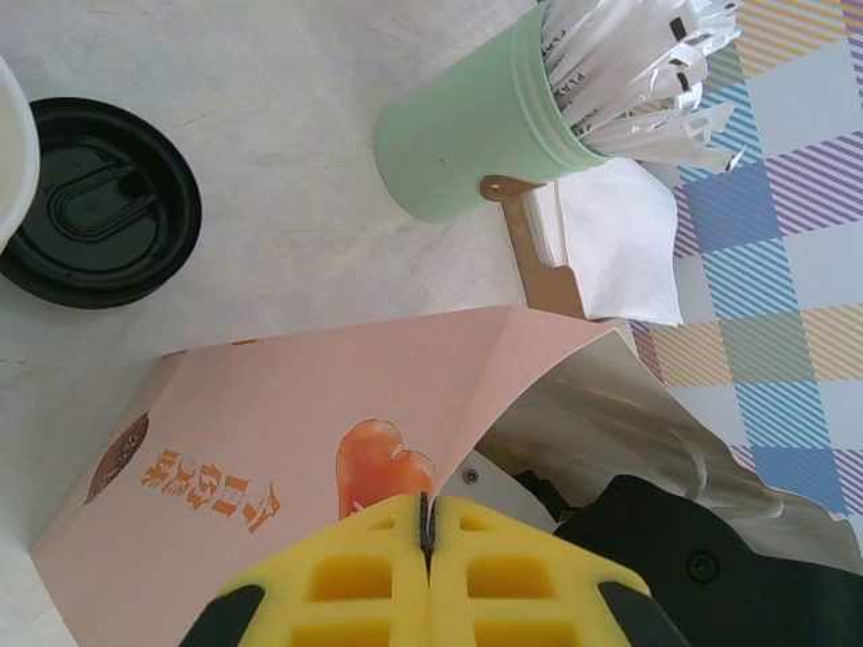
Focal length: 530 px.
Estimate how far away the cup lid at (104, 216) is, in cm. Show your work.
True size ≈ 9.3 cm
Opposite edges: (87, 307), (126, 110)
Size in the image = √((126 − 87)² + (307 − 110)²) = 201 px
Distance from the camera = focal length × true size / size in the image = 530 × 9.3 / 201 = 24.5 cm
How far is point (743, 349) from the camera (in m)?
0.652
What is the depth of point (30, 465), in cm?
24.7
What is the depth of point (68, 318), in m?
0.264
